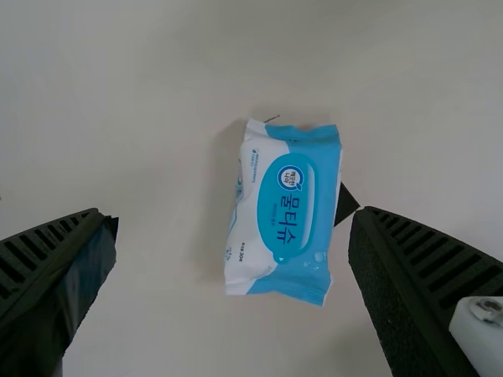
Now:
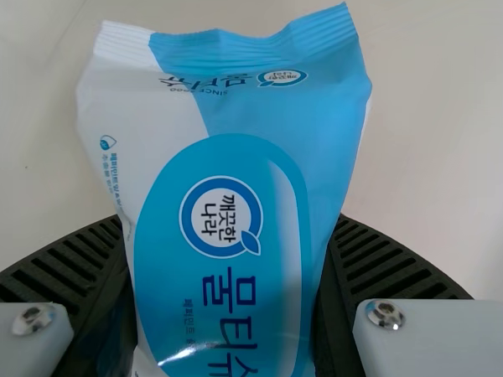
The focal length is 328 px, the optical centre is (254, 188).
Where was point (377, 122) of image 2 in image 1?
[383, 153]
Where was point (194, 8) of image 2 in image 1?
[303, 66]
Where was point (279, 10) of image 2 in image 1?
[346, 80]
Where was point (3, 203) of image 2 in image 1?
[166, 132]
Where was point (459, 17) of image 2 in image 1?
[438, 112]
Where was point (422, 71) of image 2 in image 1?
[413, 134]
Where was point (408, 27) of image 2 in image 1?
[411, 109]
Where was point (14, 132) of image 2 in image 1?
[186, 97]
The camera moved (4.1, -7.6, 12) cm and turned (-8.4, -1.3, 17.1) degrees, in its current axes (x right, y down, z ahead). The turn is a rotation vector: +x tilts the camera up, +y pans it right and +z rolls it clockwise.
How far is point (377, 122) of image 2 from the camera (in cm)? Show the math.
Same point in image 1: (383, 153)
Lens distortion: small
Corrected for the turn = (383, 153) rotated by (8.4, 1.3, -17.1) degrees = (372, 64)
Disparity in y = 64 − 122 = -58 px
Pixels from centre = 64 − 188 = -124 px
Depth = (focal length × move down − pixels from centre × move ahead) / disparity = (328 × (-7.6) − (-124) × 12) / (-58) = (-2492.8 − (-1488)) / (-58) = -1004.8 / (-58) = 17.3 cm
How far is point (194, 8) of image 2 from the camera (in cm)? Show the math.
Same point in image 1: (303, 66)
Lens distortion: small
Corrected for the turn = (303, 66) rotated by (8.4, 1.3, -17.1) degrees = (266, -3)
Disparity in x = 266 − 194 = 72 px
Pixels from centre = 266 − 254 = 12 px
Depth = (focal length × move right − pixels from centre × move ahead) / disparity = (328 × 4.1 − 12 × 12) / 72 = (1344.8 − 144) / 72 = 1200.8 / 72 = 16.7 cm
